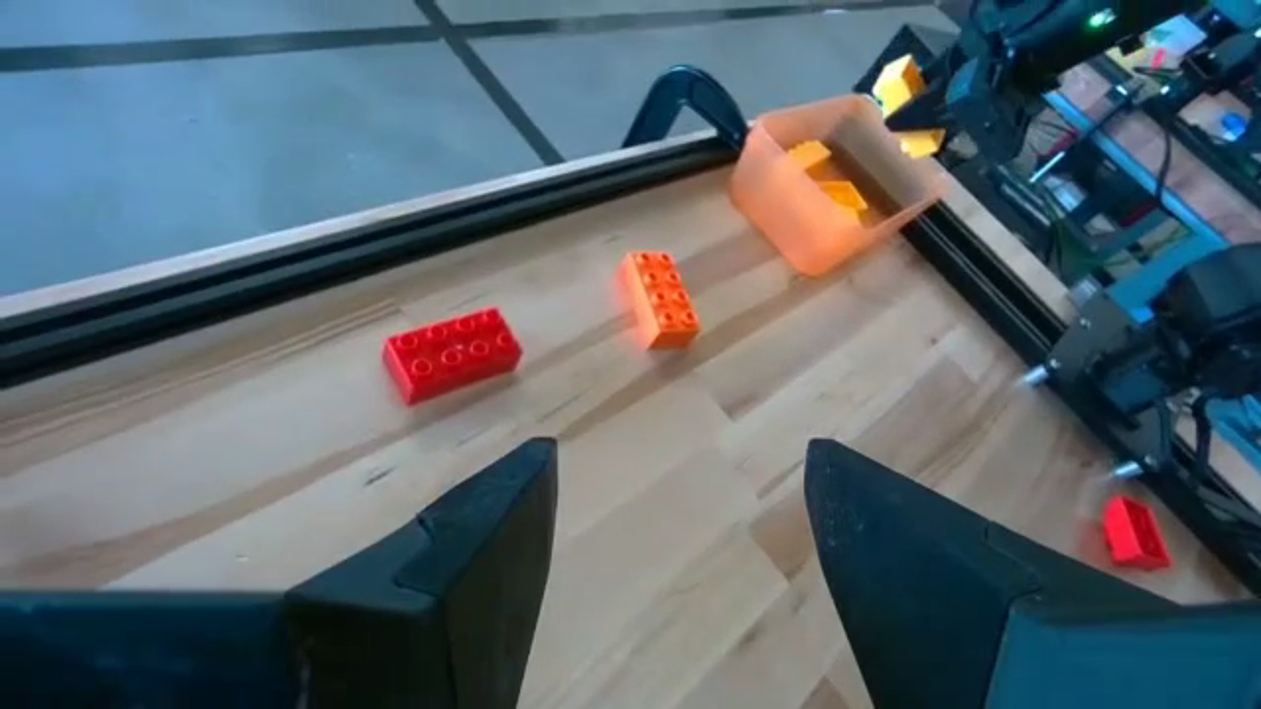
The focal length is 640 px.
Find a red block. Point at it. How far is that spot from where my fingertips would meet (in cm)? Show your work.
Where the fingertips would meet: at (693, 472), depth ≈ 11.0 cm
Red block: at (462, 351), depth ≈ 32.9 cm
Forward = object depth − fingertip depth = 32.9 − 11.0 = 21.9 cm
Right of the fingertips ≈ -9.9 cm
Down from the fingertips ≈ -2.4 cm
Distance = √(forward² + right² + down²) = √(21.9² + (-9.9)² + (-2.4)²) = 24.2 cm
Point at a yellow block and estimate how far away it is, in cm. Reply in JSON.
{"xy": [899, 85], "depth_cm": 46.5}
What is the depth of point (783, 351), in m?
0.45
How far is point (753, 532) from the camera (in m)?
0.36
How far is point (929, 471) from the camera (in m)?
0.45
